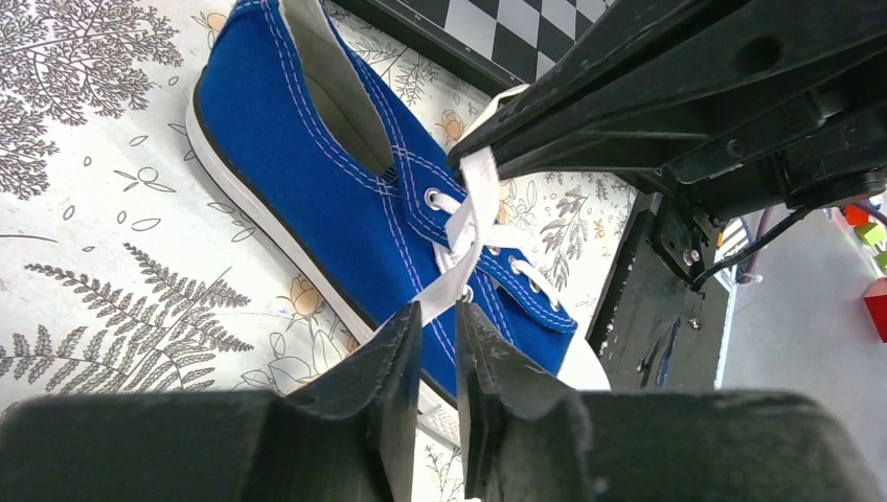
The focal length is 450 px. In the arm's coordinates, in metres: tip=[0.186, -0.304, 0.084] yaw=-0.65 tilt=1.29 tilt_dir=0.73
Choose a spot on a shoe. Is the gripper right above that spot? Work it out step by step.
Shoe: at (318, 152)
Spot straight below the gripper: (355, 343)
Offset right in the image ≈ -0.042 m
Offset up in the image ≈ 0.056 m
Image right, in the arm's axes = (cos(yaw), sin(yaw)) = (cos(-0.65), sin(-0.65)) = (0.796, -0.605)
Image up, in the arm's axes = (-sin(yaw), cos(yaw)) = (0.605, 0.796)
Move = offset right × image right + offset up × image up = -0.042 × (0.796, -0.605) + 0.056 × (0.605, 0.796) = (0.000, 0.070) m
Goal = tip + move = (0.186, -0.304) + (0.000, 0.070) = (0.186, -0.234) m
Length of the move = √(0.000² + 0.070²) = 0.070 m
Lined up (within 0.02 m)? 0.070 ≥ 0.02, so no
